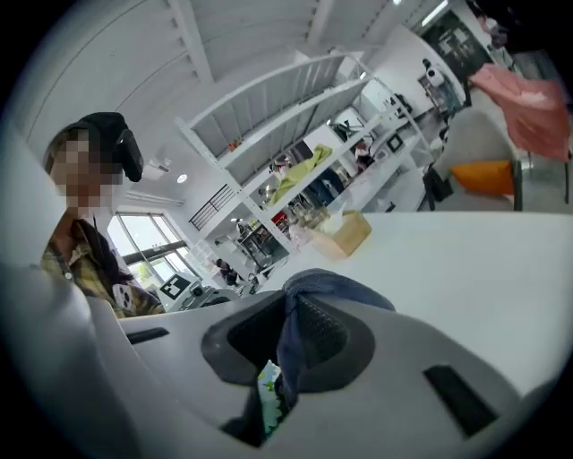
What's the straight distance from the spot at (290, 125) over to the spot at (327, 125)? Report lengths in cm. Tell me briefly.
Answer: Looks like 341.2 cm.
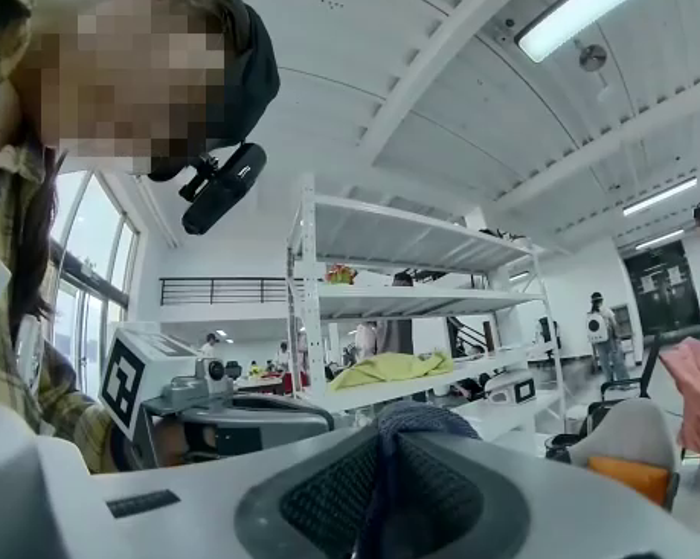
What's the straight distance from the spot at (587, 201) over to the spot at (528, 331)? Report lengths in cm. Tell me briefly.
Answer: Looks like 327.0 cm.
